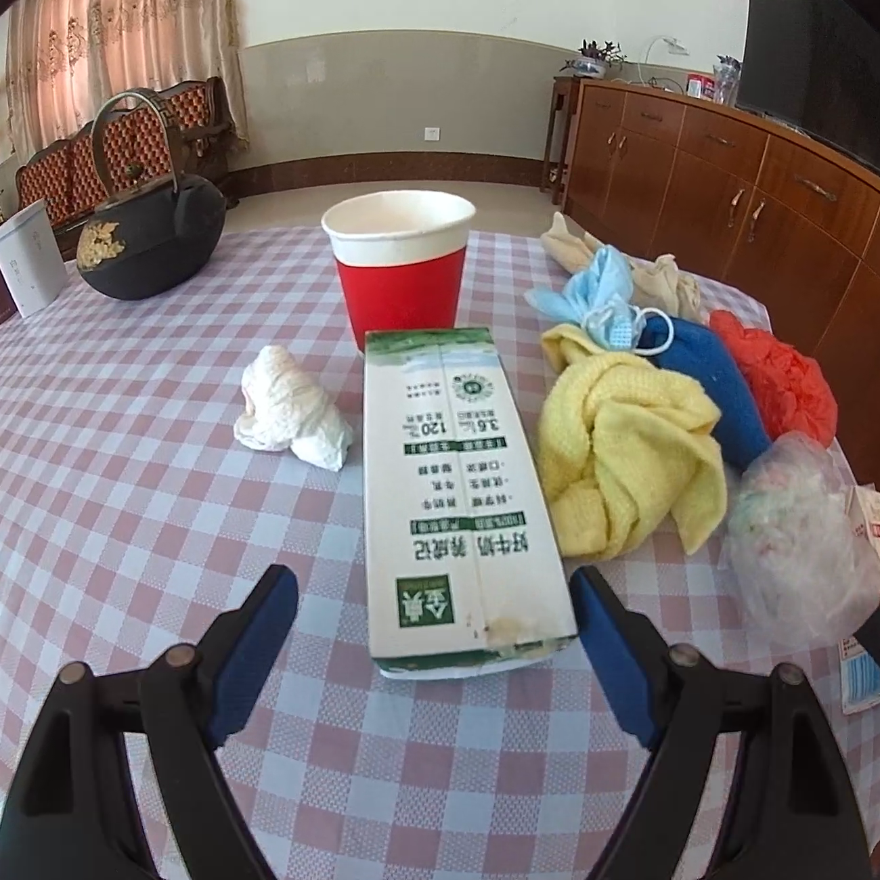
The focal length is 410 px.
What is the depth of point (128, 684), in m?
0.061
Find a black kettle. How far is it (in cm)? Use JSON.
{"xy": [149, 237], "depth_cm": 22.5}
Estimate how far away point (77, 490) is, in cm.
15.6
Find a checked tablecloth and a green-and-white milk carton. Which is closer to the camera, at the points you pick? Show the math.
Checked tablecloth: at (89, 474), depth ≈ 16.3 cm
Green-and-white milk carton: at (461, 488), depth ≈ 11.9 cm
Compare the depths: 11.9 < 16.3
Answer: green-and-white milk carton
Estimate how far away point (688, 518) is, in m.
0.140
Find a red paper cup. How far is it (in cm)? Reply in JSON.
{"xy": [400, 265], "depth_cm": 15.3}
